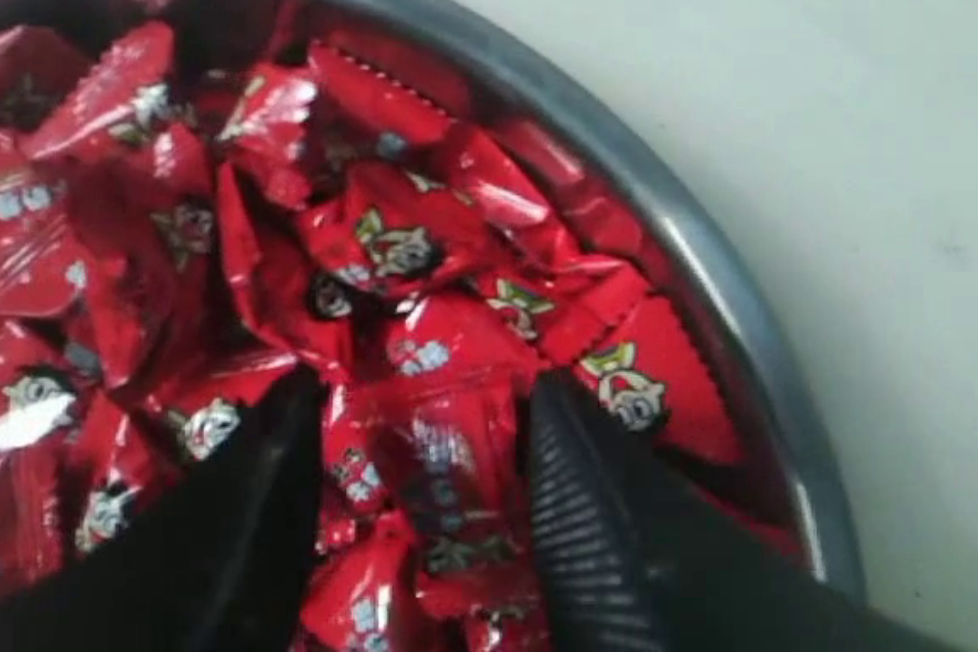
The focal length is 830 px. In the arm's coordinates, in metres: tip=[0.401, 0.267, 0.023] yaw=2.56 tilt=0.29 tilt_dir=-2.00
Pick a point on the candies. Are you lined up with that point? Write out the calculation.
Candies: pixel (386, 247)
Going straight down, the gripper lands at: (431, 391)
Gap right in the image ≈ -0.008 m
Gap up in the image ≈ 0.025 m
Image right, in the arm's axes = (cos(yaw), sin(yaw)) = (cos(2.56), sin(2.56)) = (-0.836, 0.549)
Image up, in the arm's axes = (-sin(yaw), cos(yaw)) = (-0.549, -0.836)
Move = gap right × image right + gap up × image up = -0.008 × (-0.836, 0.549) + 0.025 × (-0.549, -0.836) = (-0.007, -0.025) m
New position = tip + move = (0.401, 0.267) + (-0.007, -0.025) = (0.394, 0.242) m
Length of the move = √((-0.007)² + (-0.025)²) = 0.026 m
Lined up (within 0.02 m)? 0.026 ≥ 0.02, so no
